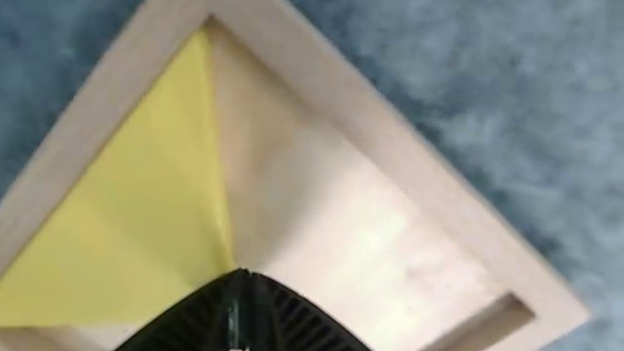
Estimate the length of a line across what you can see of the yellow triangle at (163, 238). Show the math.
Real span ≈ 3.7 cm
Edges: (83, 176), (213, 277)
Span in pixels = sqrt((213 - 83)^2 + (277 - 176)^2) = 165 px
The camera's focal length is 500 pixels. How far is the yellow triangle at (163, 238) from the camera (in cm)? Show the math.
Distance = focal length * real span / span in pixels = 500 * 3.7 / 165 = 11.2 cm
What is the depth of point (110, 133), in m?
0.101
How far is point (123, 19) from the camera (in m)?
0.099
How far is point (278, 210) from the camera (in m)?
0.117
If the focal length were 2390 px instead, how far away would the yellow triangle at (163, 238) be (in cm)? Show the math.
Distance = focal length * real span / span in pixels = 2390 * 3.7 / 165 = 53.6 cm
